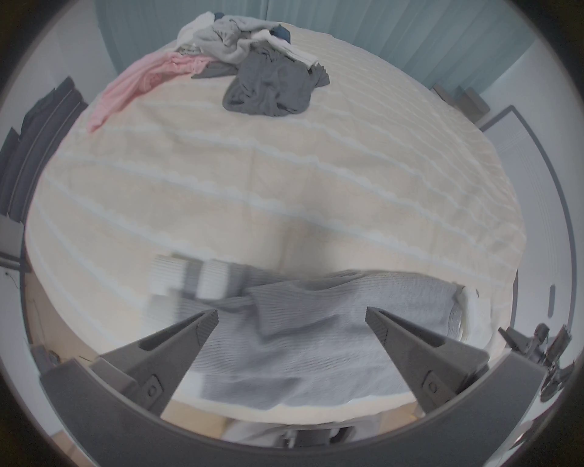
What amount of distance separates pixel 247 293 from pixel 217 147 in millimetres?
191

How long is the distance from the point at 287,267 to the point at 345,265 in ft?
0.236

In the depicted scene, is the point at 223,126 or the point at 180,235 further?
the point at 223,126

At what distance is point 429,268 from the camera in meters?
0.206

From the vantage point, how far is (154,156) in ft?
0.558

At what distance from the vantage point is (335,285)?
0.165 m

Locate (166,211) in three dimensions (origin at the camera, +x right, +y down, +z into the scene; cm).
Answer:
(-15.0, -2.7, 16.0)

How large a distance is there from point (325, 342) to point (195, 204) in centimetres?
20.8

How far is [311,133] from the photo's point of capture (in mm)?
222

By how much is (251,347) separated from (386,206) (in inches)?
9.89

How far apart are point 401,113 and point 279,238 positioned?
1.606 ft

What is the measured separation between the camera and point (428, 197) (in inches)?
9.50

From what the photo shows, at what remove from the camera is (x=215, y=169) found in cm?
18.1

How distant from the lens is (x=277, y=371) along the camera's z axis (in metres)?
0.123

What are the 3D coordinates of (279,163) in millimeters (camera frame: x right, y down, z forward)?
(-15, -92, 198)

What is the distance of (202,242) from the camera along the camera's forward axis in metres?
0.161

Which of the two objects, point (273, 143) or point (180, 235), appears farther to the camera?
point (273, 143)

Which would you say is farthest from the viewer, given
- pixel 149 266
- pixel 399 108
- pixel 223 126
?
pixel 399 108

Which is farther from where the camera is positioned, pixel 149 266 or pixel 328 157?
pixel 328 157

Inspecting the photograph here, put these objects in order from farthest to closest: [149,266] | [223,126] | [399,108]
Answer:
[399,108] → [223,126] → [149,266]

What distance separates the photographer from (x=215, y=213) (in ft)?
0.559

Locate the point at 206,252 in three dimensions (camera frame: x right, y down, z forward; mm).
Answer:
(-92, 21, 160)

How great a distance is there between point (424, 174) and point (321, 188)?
0.834ft
